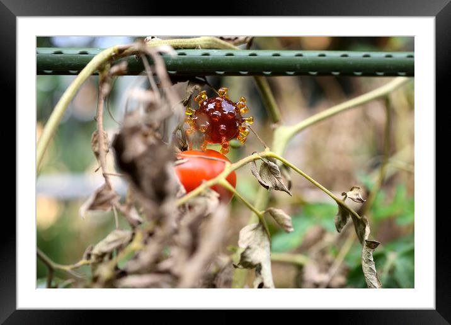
Along the camera's viewing axis, the glass coronavirus model is 52.0cm out.
A gripper closing on the ripening tomato located at [204, 171] needs an opening of about 4.1cm.
For the glass coronavirus model, the width is 4.4cm.
